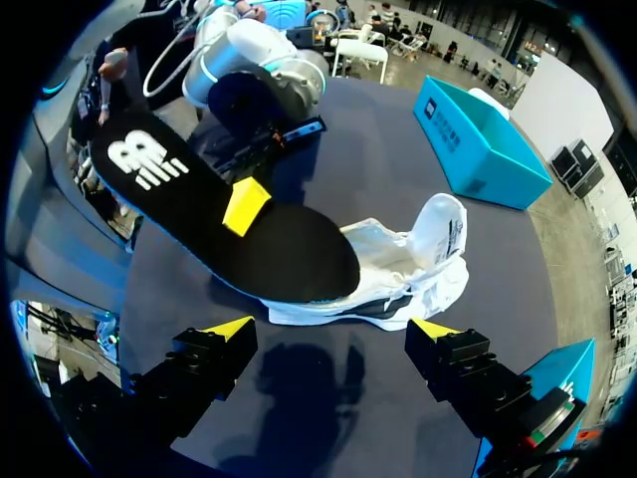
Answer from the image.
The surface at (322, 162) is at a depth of 385 millimeters.
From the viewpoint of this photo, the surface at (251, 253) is 151 millimeters away.
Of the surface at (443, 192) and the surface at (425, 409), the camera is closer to the surface at (425, 409).
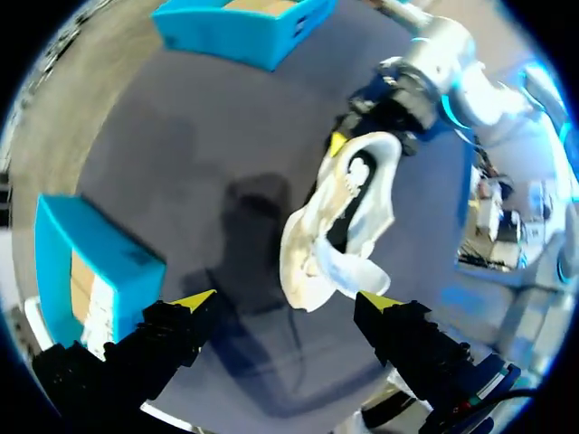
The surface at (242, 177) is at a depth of 297 millimeters.
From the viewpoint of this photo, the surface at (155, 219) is 276 millimeters away.
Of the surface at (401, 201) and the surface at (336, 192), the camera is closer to the surface at (336, 192).
